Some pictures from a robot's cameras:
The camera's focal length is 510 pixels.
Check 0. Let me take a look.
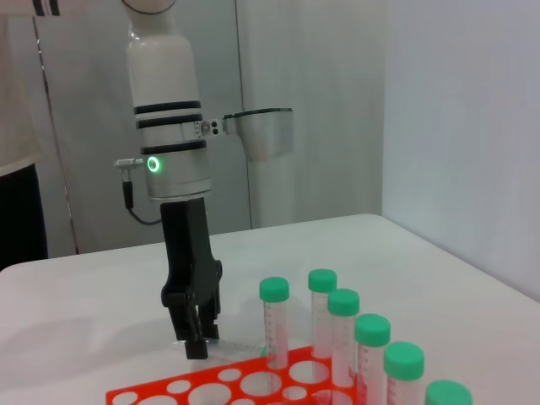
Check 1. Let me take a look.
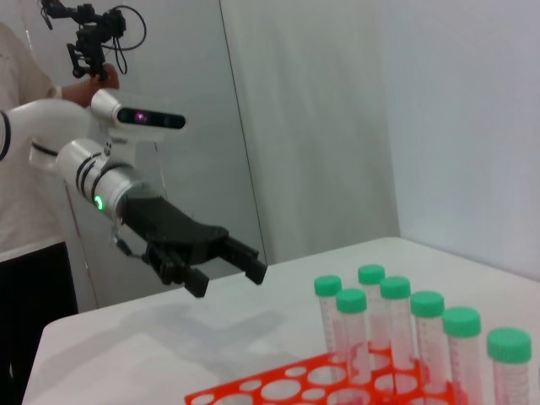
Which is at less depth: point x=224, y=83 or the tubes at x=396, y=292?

The tubes at x=396, y=292 is in front.

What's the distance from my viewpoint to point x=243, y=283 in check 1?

Approximately 79.3 cm.

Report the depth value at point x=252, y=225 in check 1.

216.7 cm or so.

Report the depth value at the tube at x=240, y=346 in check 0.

It's roughly 49.0 cm from the lens.

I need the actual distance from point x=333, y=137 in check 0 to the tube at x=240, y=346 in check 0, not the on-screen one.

Approximately 89.3 cm.

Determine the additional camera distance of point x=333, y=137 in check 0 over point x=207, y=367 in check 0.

About 84.1 cm further away.

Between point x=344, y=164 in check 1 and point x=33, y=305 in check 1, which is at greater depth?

Point x=344, y=164 in check 1 sits farther back.

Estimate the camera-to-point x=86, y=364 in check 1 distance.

58.2 cm or so.

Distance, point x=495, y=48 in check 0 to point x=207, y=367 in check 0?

Roughly 48.5 cm in a straight line.

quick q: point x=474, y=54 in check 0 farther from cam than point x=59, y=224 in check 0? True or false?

False

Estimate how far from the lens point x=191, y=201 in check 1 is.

About 208.7 cm from the camera.

